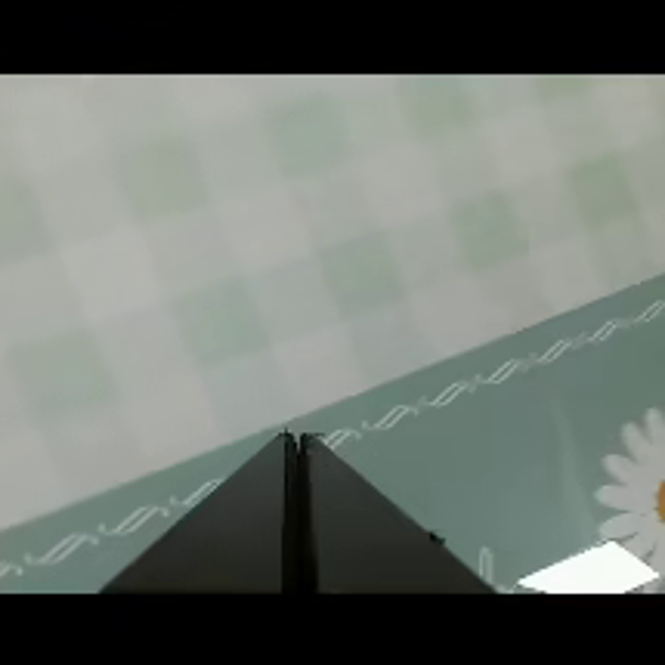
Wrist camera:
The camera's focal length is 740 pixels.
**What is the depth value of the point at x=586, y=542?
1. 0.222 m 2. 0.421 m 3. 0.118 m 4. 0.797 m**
2

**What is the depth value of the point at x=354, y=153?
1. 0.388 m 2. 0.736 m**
1

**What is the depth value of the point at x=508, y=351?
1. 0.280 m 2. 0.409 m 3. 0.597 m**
2

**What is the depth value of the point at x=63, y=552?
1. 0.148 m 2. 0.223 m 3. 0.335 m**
3

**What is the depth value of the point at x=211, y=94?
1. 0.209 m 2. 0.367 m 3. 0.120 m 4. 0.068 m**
2

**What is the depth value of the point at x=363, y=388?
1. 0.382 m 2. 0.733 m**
1

